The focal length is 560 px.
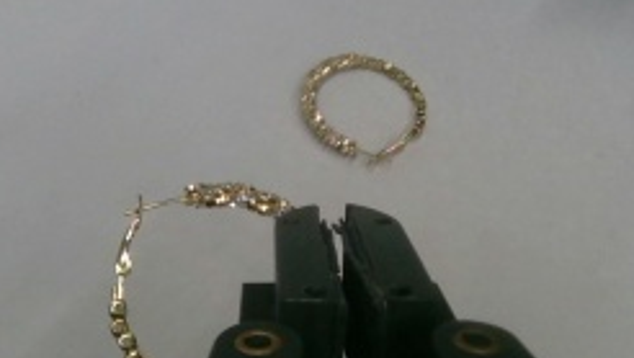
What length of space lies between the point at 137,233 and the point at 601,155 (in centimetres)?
15.7

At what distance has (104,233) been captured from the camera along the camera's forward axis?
15.9 centimetres

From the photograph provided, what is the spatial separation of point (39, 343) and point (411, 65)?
15.4cm

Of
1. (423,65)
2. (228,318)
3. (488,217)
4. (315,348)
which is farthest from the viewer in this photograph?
(423,65)

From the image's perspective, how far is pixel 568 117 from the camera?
0.208m

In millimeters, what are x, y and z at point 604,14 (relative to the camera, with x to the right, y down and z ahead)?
(115, -66, 240)

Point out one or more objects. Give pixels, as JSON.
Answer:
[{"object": "large beaded gold hoop", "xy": [137, 300]}, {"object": "smaller twisted gold hoop", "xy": [362, 106]}]

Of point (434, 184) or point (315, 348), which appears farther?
point (434, 184)

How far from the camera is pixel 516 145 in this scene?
0.198m

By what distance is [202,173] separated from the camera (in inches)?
6.87

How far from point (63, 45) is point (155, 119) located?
0.047 m

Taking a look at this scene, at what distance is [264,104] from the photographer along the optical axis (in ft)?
0.633

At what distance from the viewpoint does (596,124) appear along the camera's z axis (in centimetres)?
20.8

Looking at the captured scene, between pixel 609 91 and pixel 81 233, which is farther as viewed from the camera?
pixel 609 91

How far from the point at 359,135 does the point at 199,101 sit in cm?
5.5

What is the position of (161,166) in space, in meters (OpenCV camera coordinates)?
(-0.049, -0.004, 0.174)

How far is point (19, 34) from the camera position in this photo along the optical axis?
0.639ft

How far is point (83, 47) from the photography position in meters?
0.195
